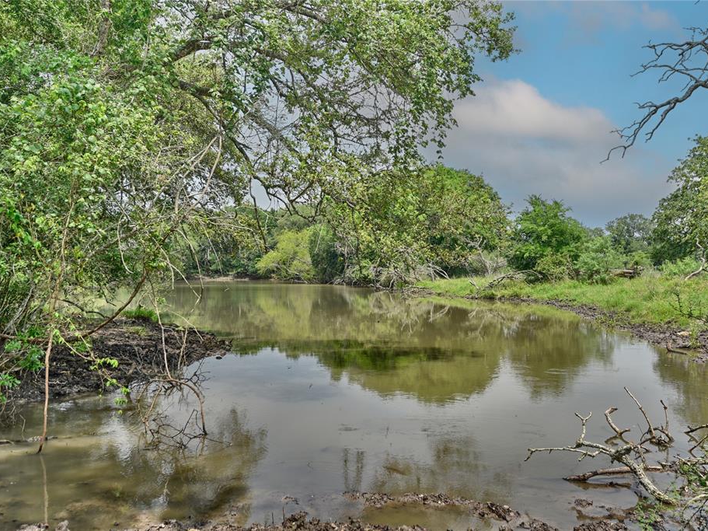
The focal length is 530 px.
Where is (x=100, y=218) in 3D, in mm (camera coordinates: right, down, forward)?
(-3499, -655, 7186)

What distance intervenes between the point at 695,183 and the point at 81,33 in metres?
33.4

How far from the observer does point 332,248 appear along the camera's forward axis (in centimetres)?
4460

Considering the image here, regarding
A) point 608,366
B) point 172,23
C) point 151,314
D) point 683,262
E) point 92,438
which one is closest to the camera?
point 92,438

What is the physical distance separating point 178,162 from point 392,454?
4.98 meters

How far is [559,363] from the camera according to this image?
12.3 m

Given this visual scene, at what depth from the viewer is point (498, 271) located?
35531mm

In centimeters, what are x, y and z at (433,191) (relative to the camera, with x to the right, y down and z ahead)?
(172, -160, 1142)

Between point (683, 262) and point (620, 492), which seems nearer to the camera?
point (620, 492)

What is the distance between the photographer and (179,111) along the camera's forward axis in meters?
8.78

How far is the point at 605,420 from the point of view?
8.00 meters

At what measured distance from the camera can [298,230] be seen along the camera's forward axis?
62.6 metres

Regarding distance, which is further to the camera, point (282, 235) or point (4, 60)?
point (282, 235)

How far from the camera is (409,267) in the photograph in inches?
404

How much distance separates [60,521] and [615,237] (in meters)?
76.5

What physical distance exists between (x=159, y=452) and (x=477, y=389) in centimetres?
582

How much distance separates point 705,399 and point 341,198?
6928mm

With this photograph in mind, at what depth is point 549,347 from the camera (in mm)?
14564

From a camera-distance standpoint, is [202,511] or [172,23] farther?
[172,23]

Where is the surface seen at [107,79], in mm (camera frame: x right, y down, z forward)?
(-4132, -3115, 8729)

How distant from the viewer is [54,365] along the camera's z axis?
31.0ft

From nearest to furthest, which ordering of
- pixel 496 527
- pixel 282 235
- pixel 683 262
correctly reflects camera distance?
pixel 496 527, pixel 683 262, pixel 282 235

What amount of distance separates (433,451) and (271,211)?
483 cm
